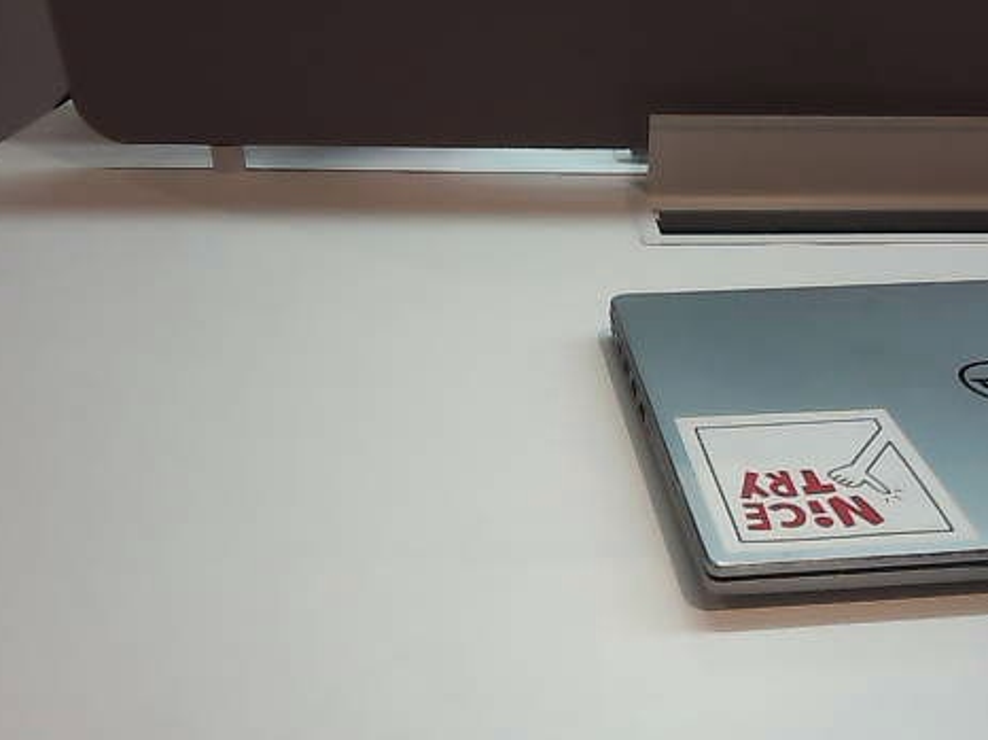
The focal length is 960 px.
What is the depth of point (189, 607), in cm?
32.7
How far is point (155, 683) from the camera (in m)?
0.30
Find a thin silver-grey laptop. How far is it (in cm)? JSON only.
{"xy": [936, 431], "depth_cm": 39.2}
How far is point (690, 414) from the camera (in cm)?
39.9
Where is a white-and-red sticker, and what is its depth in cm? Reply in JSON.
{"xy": [785, 478], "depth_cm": 36.1}
